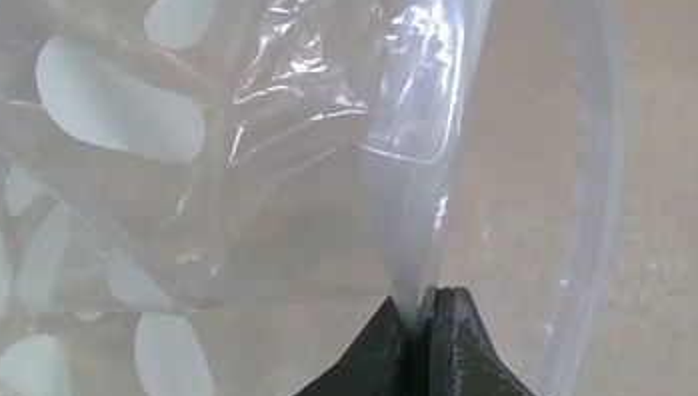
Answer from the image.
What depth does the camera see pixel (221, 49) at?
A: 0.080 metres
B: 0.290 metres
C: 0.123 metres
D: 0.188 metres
B: 0.290 metres
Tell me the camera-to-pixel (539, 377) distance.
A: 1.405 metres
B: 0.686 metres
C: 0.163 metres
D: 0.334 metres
D: 0.334 metres
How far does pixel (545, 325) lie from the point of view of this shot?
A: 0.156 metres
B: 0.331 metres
B: 0.331 metres
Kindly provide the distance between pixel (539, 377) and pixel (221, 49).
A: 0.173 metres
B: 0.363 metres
A: 0.173 metres
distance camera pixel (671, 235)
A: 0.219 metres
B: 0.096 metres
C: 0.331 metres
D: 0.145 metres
C: 0.331 metres
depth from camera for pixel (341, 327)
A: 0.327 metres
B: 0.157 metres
A: 0.327 metres
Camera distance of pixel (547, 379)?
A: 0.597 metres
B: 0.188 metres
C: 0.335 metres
C: 0.335 metres
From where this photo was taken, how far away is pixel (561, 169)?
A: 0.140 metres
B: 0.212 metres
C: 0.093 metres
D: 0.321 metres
D: 0.321 metres
